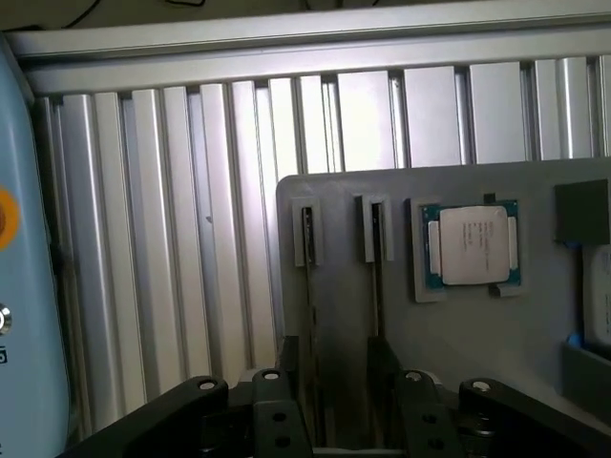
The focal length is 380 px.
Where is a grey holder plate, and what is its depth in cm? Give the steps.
Position in the image: (472, 334)
Endpoints: (276, 313), (578, 297)
Apparent size = sqrt((578 - 276)^2 + (313 - 297)^2) = 302 px
Actual size: about 17.8 cm
Distance from the camera = focal length * actual size / apparent size = 380 * 17.8 / 302 = 22.4 cm
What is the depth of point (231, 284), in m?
0.224
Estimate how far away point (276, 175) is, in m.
0.222
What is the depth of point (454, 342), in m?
0.218
